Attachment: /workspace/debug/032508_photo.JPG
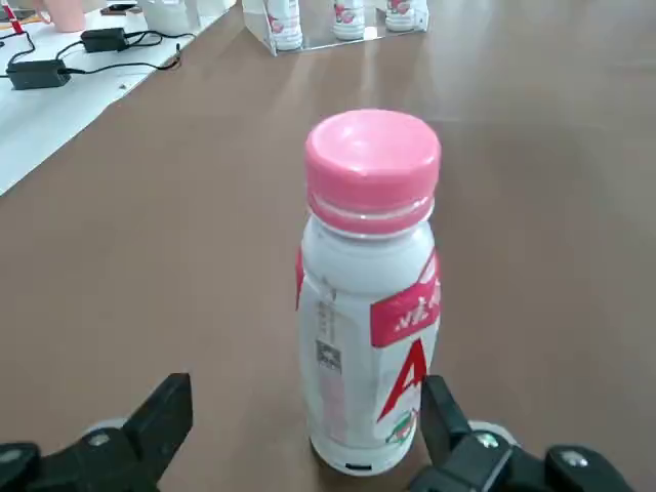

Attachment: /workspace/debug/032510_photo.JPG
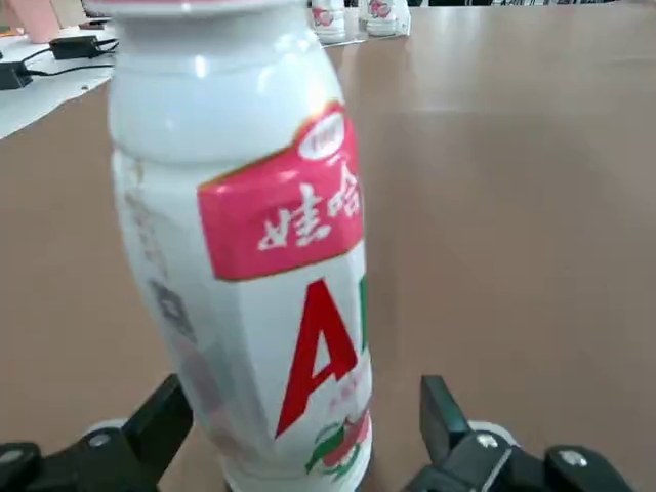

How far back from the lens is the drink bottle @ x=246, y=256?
Approx. 0.073 m
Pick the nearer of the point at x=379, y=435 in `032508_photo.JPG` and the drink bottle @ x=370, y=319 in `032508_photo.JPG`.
The drink bottle @ x=370, y=319 in `032508_photo.JPG`
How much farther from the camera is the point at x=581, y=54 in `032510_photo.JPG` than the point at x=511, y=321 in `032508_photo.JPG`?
0.352 m
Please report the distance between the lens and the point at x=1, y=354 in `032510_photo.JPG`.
Approx. 0.233 m
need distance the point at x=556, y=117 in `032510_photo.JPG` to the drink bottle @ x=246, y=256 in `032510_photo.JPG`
Approx. 0.506 m
